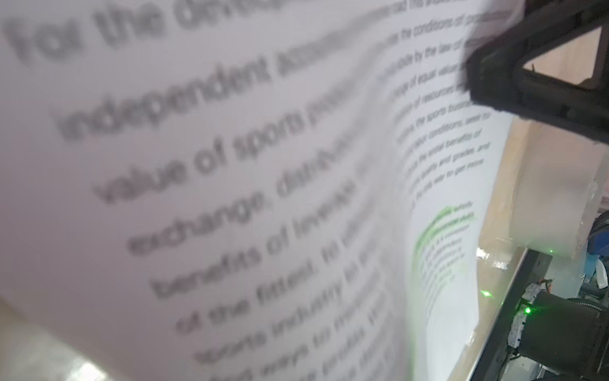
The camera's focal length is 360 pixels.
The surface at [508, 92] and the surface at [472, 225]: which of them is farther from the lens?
The surface at [472, 225].
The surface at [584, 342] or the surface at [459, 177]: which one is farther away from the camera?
The surface at [584, 342].
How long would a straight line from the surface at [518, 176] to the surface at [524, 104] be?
Roughly 15.9 cm.
